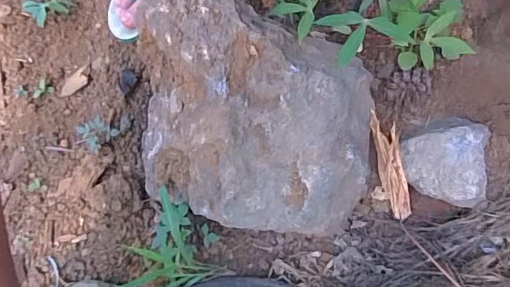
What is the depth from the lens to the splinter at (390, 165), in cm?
52.6
